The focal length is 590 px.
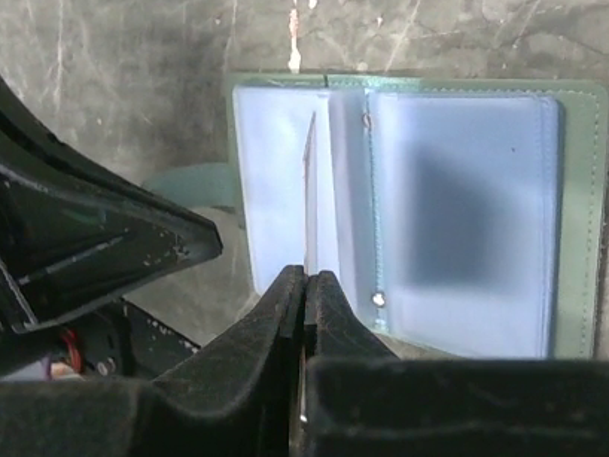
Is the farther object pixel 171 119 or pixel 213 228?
pixel 171 119

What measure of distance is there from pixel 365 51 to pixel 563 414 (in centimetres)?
18.9

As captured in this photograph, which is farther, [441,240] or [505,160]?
[441,240]

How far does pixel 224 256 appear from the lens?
0.302 meters

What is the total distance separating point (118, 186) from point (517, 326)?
0.166m

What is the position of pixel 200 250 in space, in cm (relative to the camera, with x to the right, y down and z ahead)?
(-4.5, 1.0, 25.7)

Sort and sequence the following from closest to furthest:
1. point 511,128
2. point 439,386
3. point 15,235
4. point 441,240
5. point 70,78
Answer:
point 439,386
point 511,128
point 441,240
point 15,235
point 70,78

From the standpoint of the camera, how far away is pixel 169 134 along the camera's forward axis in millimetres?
300

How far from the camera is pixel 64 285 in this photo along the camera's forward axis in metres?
0.244

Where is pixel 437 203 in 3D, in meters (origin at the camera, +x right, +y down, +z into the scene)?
(0.046, -0.009, 0.200)

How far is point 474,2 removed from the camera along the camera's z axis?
0.174 metres

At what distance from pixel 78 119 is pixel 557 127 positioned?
0.935 ft

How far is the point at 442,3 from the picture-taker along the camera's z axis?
0.595 ft

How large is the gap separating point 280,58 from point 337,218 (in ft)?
0.223

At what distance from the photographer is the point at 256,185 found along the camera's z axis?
25.1 cm

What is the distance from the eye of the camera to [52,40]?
13.65 inches

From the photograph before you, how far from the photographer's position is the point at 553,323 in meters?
0.187

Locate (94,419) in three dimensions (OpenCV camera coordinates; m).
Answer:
(-0.012, 0.011, 0.034)

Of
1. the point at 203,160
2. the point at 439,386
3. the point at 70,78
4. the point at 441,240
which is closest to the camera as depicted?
the point at 439,386

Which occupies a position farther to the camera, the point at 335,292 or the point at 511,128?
the point at 511,128

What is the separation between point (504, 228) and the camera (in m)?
0.187

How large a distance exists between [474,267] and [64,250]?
16.0 centimetres

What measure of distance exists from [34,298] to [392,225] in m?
0.145
